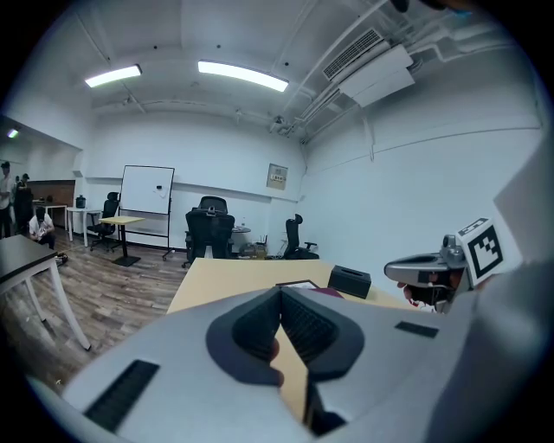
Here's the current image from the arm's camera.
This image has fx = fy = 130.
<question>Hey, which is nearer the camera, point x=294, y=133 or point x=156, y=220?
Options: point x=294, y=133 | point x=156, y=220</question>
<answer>point x=156, y=220</answer>
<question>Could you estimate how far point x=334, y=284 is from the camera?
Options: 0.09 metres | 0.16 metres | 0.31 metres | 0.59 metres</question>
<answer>0.59 metres</answer>
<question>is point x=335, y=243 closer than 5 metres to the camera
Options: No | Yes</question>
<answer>Yes</answer>
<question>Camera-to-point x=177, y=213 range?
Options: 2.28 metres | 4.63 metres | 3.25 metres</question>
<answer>2.28 metres</answer>
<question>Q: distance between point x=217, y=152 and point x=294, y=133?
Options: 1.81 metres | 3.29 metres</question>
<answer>1.81 metres</answer>
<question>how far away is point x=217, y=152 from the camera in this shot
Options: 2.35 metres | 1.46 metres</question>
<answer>2.35 metres</answer>
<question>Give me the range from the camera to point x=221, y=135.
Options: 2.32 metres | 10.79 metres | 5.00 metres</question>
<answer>2.32 metres</answer>
